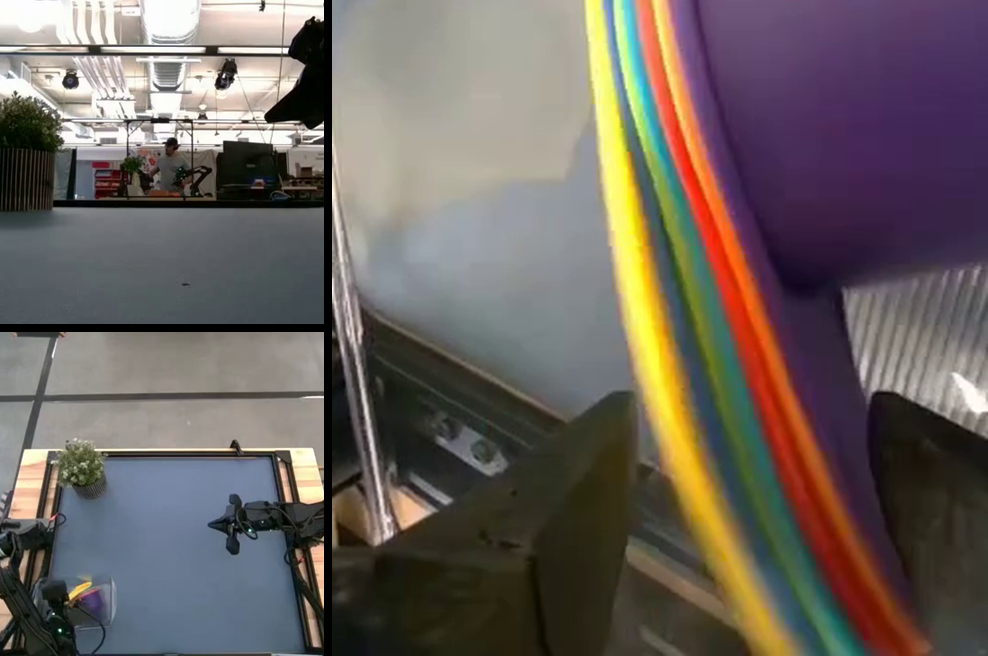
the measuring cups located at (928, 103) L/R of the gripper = right
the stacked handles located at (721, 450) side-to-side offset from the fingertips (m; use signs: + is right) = -0.007
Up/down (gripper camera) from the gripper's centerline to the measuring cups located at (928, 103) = up
